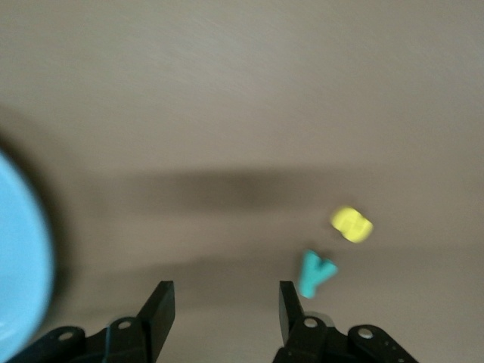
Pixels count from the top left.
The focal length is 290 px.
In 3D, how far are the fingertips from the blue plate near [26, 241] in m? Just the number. 0.141
